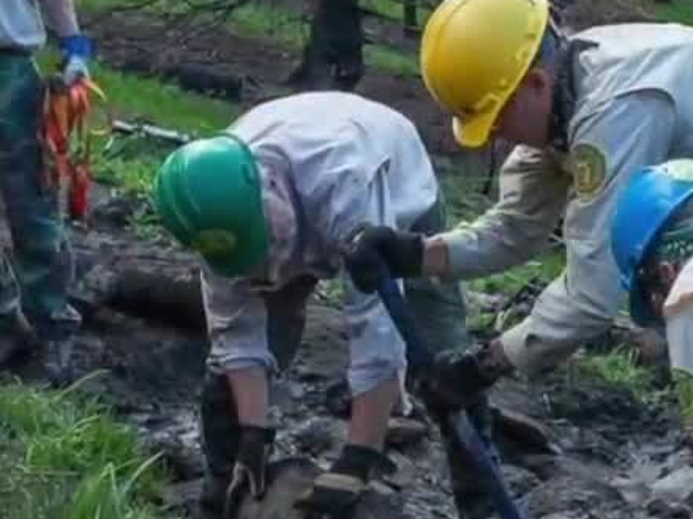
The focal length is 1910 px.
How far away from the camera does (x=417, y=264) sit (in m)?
4.65

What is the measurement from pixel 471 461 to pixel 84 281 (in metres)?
2.66

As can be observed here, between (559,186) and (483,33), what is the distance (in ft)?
2.06

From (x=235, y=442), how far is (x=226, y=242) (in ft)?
2.63

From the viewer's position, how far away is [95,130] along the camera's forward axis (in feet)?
32.8

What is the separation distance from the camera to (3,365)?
21.3 ft

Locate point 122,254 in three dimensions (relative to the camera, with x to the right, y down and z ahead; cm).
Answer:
(-86, -2, 757)

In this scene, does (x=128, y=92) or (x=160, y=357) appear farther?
(x=128, y=92)

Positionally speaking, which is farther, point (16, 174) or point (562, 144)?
point (16, 174)

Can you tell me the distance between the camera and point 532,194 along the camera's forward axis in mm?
4722

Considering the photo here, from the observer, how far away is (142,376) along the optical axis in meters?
6.82

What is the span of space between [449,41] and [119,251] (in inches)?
143

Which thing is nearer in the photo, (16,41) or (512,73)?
(512,73)

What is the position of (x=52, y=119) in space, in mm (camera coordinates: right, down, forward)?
(-957, -461, 6476)

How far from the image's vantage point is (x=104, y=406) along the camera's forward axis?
6.24 meters

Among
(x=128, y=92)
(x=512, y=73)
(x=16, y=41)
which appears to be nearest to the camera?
(x=512, y=73)

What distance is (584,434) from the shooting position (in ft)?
21.4

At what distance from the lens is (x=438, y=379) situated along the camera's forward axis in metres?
4.57

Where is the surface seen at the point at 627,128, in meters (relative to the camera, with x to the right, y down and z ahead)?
(0.62, -0.29, 4.20)

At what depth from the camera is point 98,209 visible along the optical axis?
9.09 metres

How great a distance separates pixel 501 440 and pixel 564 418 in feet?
1.76

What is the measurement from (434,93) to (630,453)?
2332 mm

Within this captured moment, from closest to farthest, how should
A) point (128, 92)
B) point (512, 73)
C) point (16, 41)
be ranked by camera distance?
point (512, 73) → point (16, 41) → point (128, 92)
